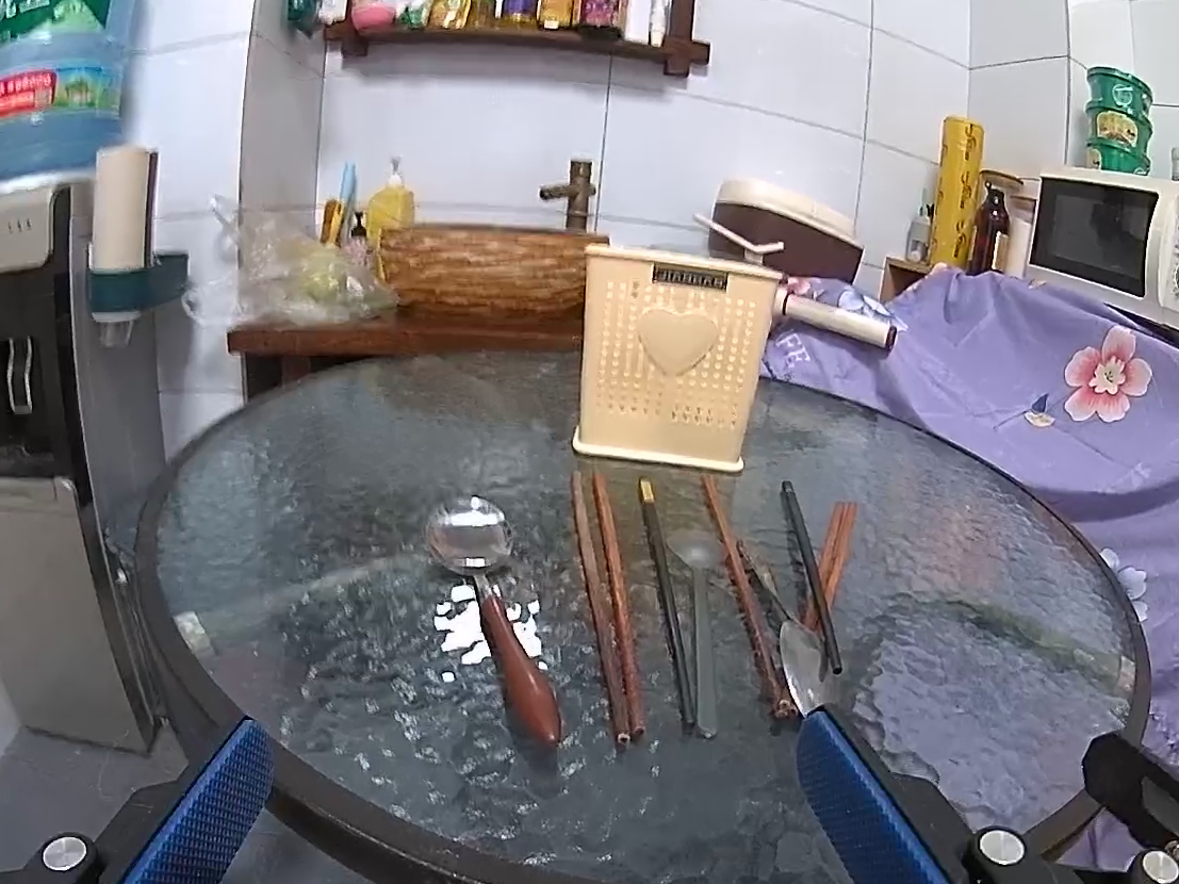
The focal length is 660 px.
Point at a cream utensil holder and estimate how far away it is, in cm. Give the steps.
Location: (677, 330)
Edges: (584, 347), (757, 370)
Size in pixels = √((757 - 584)² + (370 - 347)²) = 175 px
Real size ≈ 12.9 cm
Distance = focal length · real size / size in pixels = 660 · 12.9 / 175 = 48.7 cm
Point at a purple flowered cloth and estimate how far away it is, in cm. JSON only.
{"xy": [1032, 378], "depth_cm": 79.7}
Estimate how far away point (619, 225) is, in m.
1.256
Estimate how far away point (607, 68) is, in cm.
109.5
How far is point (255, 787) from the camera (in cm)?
9.8
